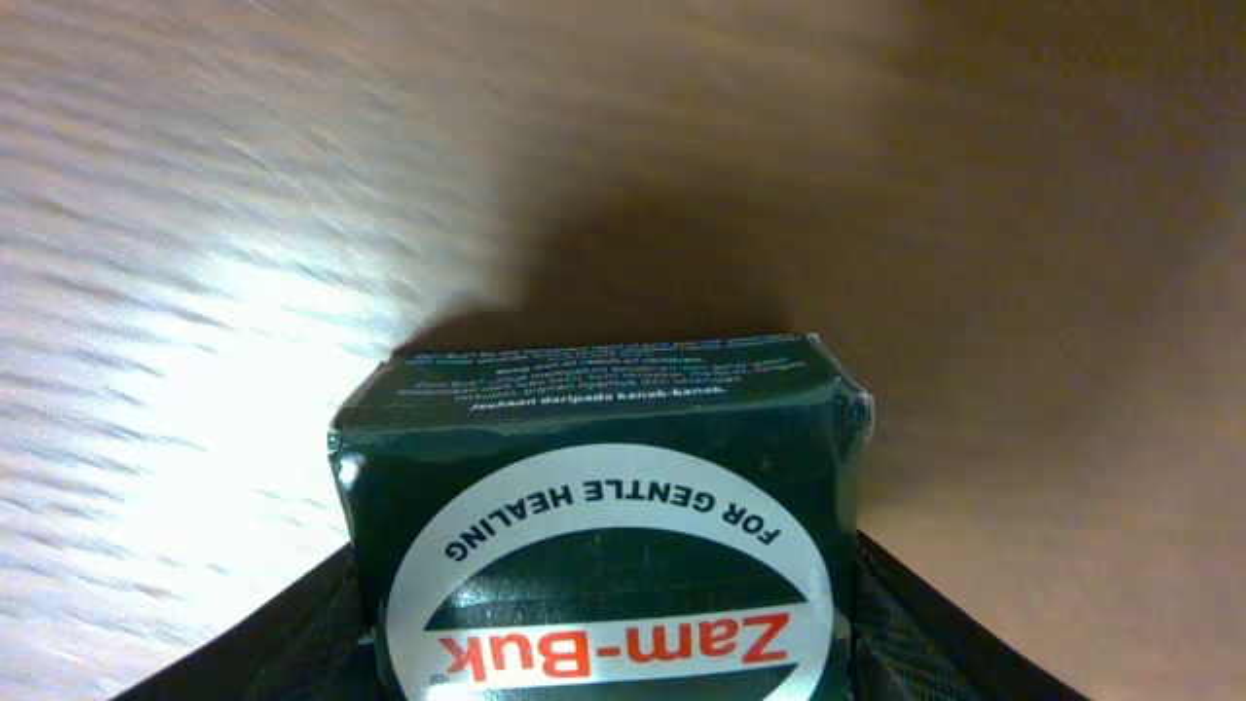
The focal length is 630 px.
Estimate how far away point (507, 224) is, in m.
0.091
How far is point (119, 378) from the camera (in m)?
0.094
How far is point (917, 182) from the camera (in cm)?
9.2
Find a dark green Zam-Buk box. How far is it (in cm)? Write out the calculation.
Location: (598, 493)
Endpoints: (347, 517), (853, 517)
Size in the image = 853 - 347 = 506 px
Real size ~ 5.8 cm
Distance = focal length * real size / size in the image = 630 * 5.8 / 506 = 7.2 cm
